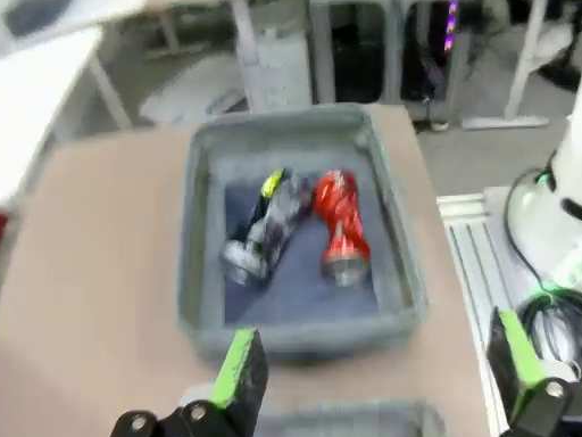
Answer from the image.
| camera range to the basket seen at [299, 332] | 13 inches |
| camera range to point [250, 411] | 4 inches |
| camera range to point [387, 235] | 18 inches |
